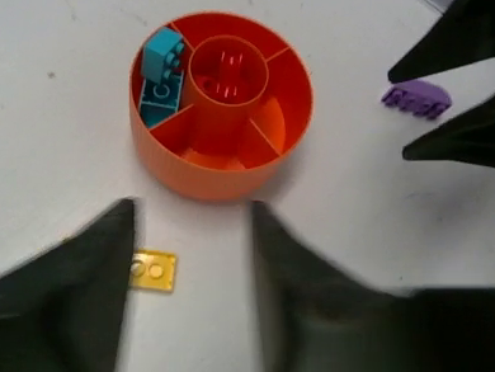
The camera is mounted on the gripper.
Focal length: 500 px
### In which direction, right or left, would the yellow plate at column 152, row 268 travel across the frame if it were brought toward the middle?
Right.

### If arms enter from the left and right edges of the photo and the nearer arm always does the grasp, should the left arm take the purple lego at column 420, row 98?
No.

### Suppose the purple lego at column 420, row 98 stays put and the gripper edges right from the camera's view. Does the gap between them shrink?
Yes.

